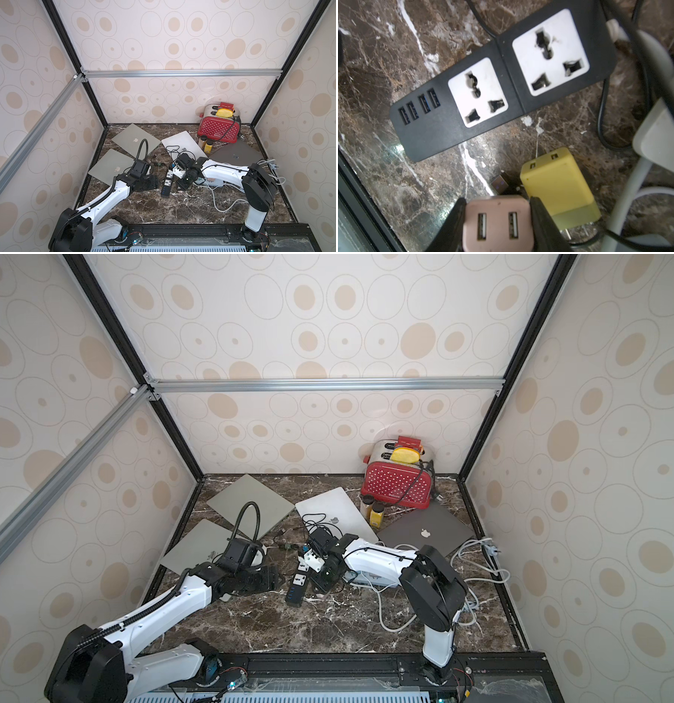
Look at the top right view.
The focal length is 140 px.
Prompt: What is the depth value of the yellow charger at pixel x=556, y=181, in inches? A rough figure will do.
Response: 4 in.

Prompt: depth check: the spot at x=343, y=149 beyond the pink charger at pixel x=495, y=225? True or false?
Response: True.

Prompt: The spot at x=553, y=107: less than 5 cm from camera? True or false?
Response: False.

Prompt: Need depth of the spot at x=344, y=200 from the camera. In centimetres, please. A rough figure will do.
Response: 18 cm.

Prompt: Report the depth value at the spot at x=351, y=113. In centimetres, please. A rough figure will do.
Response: 16 cm.

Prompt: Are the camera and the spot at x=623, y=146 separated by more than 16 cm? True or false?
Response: False.

